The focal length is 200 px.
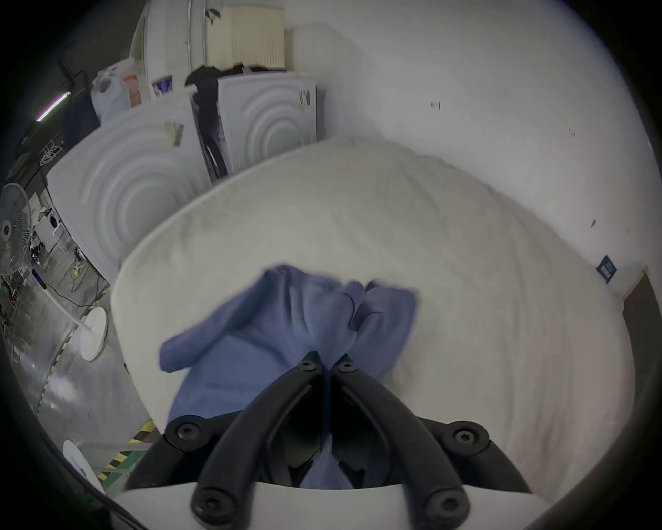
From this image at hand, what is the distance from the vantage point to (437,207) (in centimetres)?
43.9

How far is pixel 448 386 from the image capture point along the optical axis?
19.1 centimetres

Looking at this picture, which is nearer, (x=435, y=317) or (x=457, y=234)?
(x=435, y=317)

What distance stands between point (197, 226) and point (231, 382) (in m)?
0.35

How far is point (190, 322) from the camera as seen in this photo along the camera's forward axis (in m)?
0.24

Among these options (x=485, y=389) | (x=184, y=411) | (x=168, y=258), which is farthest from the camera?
(x=168, y=258)

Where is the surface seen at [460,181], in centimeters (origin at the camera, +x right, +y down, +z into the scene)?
(48.5, -31.7, 59.0)

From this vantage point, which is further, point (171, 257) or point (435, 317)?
point (171, 257)

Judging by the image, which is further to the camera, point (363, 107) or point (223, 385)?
point (363, 107)

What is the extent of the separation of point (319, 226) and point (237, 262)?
0.536 ft

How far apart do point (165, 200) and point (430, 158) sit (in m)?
1.08

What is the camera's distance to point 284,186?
18.35 inches

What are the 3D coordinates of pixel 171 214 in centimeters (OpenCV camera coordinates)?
(-57.5, -18.8, 54.2)

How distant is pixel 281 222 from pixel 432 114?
87.3 centimetres

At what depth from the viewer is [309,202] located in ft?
1.38

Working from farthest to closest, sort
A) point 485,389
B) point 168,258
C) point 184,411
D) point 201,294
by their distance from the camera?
point 168,258, point 201,294, point 485,389, point 184,411

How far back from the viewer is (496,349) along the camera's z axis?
0.21 m

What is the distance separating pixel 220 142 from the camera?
59.3cm

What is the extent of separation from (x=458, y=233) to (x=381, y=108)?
32.47 inches

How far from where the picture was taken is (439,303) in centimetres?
26.7

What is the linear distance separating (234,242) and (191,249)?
9.8 centimetres

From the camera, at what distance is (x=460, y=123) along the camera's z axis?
23.26 inches

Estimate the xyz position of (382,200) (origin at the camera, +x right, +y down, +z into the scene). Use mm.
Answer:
(120, -154, 434)
